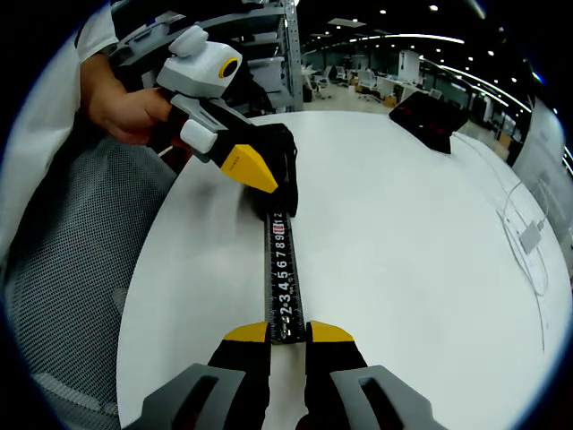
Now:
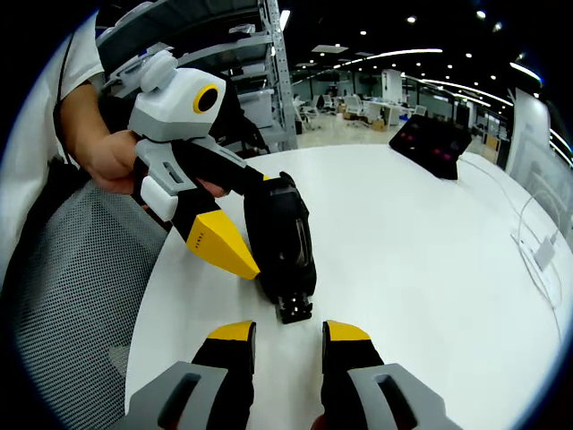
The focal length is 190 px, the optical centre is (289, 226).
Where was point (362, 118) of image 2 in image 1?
[374, 93]
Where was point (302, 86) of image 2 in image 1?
[315, 56]
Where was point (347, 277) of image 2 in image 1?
[326, 204]
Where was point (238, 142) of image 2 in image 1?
[245, 105]
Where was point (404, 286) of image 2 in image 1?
[375, 217]
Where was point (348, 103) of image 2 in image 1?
[361, 77]
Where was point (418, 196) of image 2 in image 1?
[403, 157]
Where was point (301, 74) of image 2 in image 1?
[315, 44]
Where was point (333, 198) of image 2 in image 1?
[325, 148]
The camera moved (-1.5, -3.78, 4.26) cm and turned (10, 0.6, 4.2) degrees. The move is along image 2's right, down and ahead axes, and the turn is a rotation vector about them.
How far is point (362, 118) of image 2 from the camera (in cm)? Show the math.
Match in image 1: (374, 93)
Lens distortion: too large to triangulate
Depth ≈ 350.8 cm
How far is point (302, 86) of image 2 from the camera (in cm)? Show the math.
Match in image 1: (315, 56)
Lens distortion: too large to triangulate
Depth ≈ 437.7 cm
